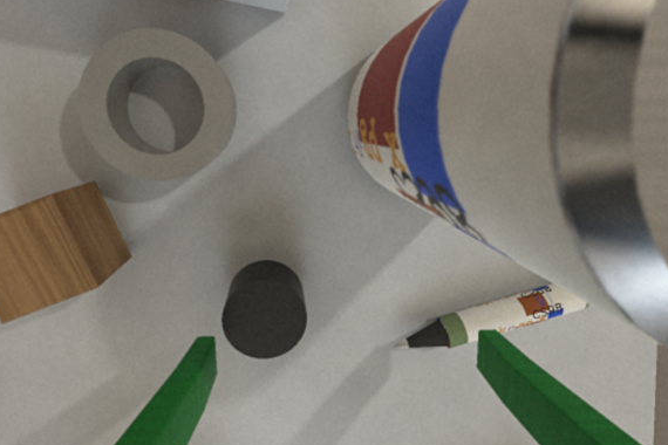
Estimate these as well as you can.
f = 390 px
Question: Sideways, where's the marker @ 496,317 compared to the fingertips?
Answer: Right 2.5 inches

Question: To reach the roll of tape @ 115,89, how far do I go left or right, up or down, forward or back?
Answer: Left 3.1 inches, up 3.5 inches and forward 0.7 inches

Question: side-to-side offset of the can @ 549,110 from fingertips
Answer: Right 0.4 inches

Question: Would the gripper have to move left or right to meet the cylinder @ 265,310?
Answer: Left

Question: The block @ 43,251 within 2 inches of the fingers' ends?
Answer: Nope

